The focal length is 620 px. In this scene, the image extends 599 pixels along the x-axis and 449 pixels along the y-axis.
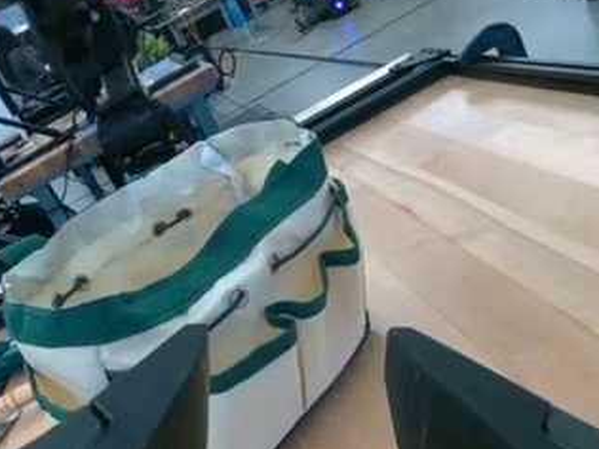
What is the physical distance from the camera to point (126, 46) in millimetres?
634

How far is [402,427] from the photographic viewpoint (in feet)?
0.321

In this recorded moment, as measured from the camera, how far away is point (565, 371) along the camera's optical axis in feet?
0.993

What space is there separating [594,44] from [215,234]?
123.74 inches

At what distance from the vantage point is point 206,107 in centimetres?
201.9

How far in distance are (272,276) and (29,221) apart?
1.905m

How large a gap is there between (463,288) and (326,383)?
11.3 centimetres

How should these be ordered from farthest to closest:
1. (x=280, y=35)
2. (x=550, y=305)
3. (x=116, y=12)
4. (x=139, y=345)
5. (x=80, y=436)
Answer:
(x=280, y=35) > (x=116, y=12) > (x=550, y=305) > (x=139, y=345) > (x=80, y=436)

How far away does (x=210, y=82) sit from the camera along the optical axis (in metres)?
1.962

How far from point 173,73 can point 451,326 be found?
5.966ft

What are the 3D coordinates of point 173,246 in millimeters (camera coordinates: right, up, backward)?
(-81, -14, -392)

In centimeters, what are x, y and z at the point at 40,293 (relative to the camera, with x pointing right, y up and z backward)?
(-15.4, -4.1, -35.4)

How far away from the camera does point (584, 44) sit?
3.040 meters

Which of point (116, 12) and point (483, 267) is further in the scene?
point (116, 12)

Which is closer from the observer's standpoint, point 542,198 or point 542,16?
point 542,198

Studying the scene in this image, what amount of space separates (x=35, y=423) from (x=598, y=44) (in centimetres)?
310.2

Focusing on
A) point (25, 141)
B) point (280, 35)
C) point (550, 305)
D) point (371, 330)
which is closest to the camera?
point (550, 305)

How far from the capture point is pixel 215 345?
28.8 cm

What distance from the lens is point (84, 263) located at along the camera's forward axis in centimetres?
37.0

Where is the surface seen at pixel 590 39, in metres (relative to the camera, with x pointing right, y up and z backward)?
(1.372, 0.877, -3.084)

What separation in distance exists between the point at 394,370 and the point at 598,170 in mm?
392

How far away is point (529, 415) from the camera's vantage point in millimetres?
74
